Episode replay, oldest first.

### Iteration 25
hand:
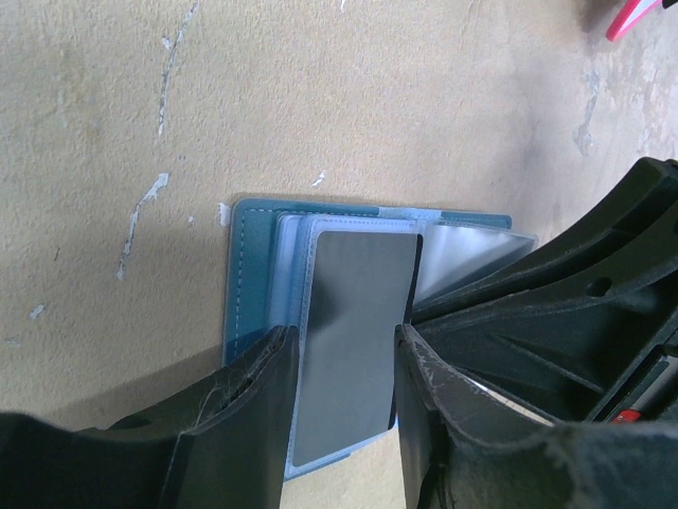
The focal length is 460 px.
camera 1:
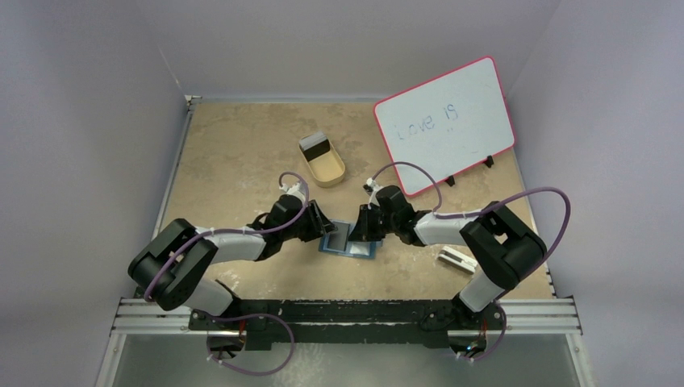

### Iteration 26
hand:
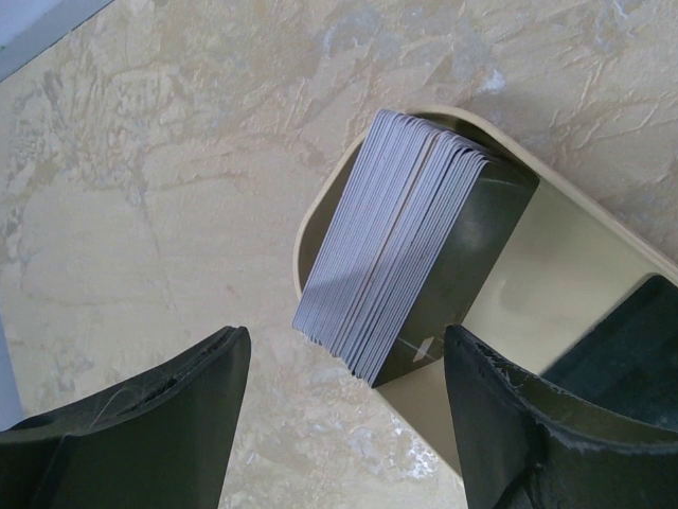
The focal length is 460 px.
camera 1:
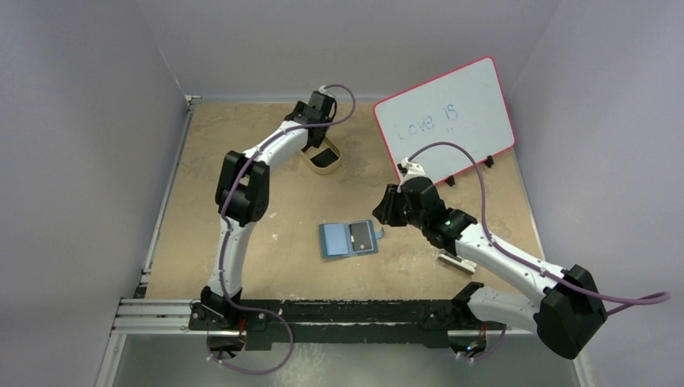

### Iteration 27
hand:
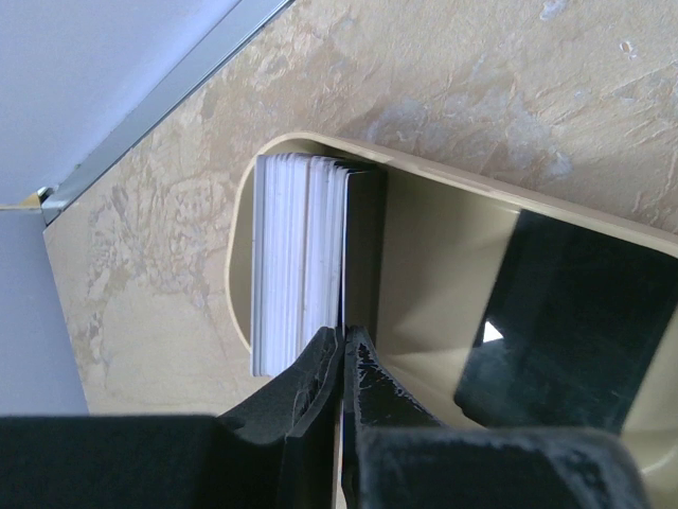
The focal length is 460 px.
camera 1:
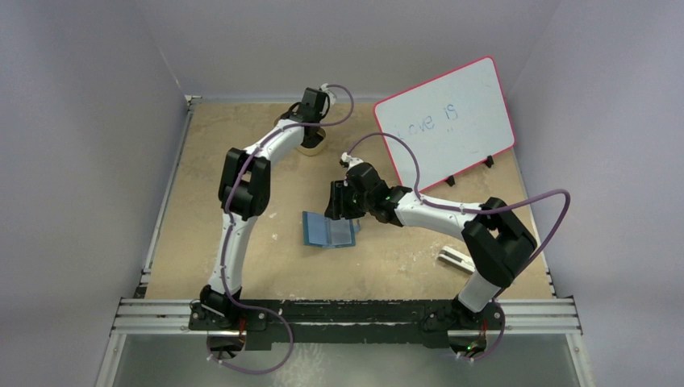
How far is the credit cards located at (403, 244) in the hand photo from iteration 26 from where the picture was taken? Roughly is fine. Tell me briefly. 142 mm from the camera.
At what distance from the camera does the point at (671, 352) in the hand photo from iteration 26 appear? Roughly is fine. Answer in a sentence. It's 151 mm away.
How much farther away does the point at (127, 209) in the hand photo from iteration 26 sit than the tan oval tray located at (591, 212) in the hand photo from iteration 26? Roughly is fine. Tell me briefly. 153 mm, approximately.
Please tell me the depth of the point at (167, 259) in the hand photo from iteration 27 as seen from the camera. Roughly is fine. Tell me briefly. Somewhere near 317 mm.
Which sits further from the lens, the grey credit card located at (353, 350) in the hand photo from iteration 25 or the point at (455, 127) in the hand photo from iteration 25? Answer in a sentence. It would be the point at (455, 127) in the hand photo from iteration 25.
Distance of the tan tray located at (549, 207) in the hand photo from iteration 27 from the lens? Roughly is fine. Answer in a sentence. The tan tray located at (549, 207) in the hand photo from iteration 27 sits about 145 mm away.
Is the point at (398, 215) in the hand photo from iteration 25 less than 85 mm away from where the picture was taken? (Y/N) N
